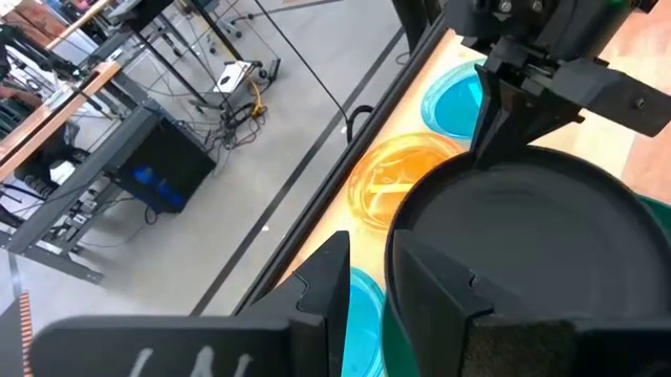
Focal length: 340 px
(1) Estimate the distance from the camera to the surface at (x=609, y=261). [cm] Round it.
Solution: roughly 23 centimetres
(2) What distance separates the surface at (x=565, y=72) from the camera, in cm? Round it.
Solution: roughly 19 centimetres
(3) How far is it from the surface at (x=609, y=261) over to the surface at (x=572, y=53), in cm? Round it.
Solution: roughly 14 centimetres
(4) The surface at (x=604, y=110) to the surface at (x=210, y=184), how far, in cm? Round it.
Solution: roughly 251 centimetres
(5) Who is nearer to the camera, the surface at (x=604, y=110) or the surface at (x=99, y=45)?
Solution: the surface at (x=604, y=110)
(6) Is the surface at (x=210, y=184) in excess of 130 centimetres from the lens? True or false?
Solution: true
